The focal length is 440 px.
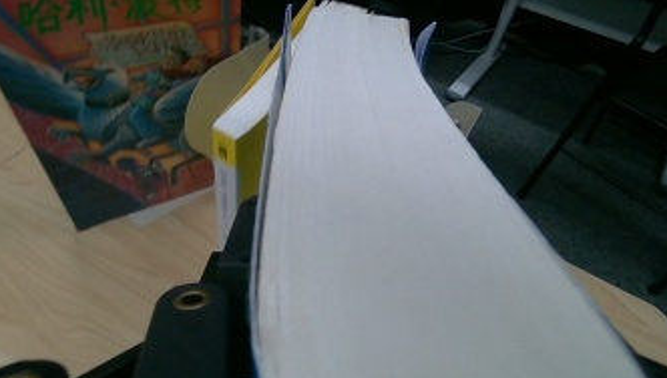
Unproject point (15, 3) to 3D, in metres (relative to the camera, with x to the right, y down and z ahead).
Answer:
(-0.187, -0.109, 0.245)

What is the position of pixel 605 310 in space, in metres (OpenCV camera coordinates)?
(0.253, 0.113, 0.417)

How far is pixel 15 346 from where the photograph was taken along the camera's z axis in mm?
321

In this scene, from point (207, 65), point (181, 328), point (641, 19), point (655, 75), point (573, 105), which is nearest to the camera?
point (181, 328)

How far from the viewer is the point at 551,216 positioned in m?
1.366

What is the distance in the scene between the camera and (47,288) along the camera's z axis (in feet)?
1.164

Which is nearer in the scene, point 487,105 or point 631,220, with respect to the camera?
point 631,220

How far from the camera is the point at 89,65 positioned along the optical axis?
29.4 centimetres

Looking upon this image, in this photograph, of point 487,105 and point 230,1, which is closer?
point 230,1

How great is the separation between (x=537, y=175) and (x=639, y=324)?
999 mm

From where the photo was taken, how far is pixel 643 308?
0.424 m

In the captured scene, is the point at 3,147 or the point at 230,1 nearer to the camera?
the point at 230,1

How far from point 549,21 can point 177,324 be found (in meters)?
2.191

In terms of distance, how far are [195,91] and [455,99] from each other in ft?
4.869

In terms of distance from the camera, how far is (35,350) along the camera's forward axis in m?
0.322

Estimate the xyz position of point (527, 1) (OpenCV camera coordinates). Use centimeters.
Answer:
(73.6, -71.5, 170.5)

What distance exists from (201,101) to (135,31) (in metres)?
0.069

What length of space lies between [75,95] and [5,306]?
189mm

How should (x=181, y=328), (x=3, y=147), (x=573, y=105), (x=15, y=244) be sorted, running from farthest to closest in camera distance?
(x=573, y=105) > (x=3, y=147) > (x=15, y=244) > (x=181, y=328)

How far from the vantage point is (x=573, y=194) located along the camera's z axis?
144.3 centimetres

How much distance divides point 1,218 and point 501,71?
1860mm

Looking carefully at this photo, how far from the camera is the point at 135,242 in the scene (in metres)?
0.395

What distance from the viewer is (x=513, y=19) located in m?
1.855
